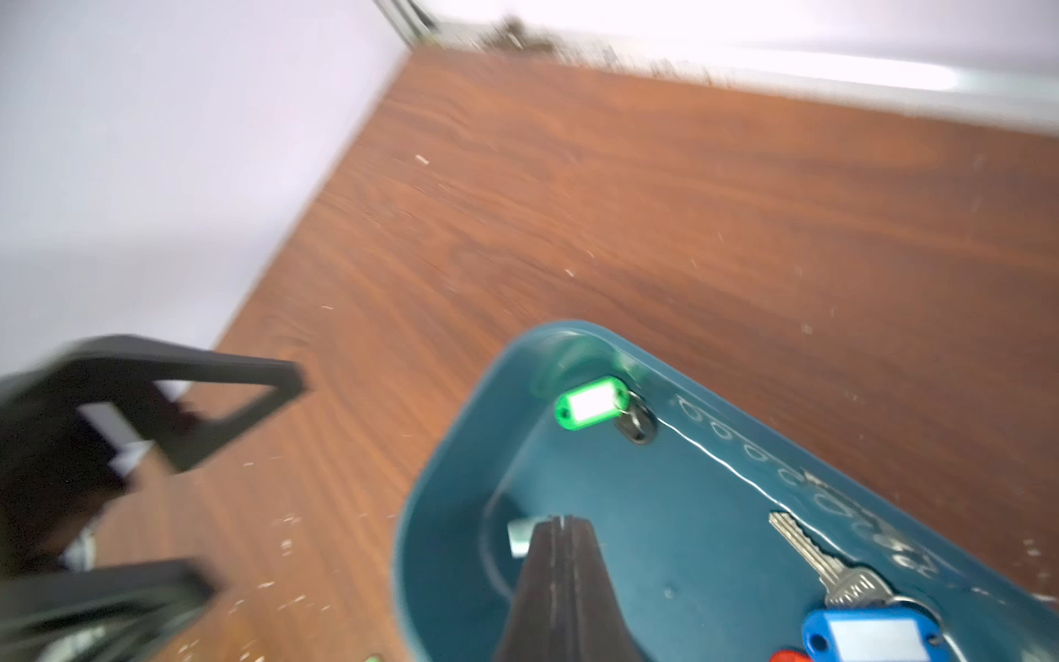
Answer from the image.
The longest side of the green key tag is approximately 5 centimeters.
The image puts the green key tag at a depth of 22 centimeters.
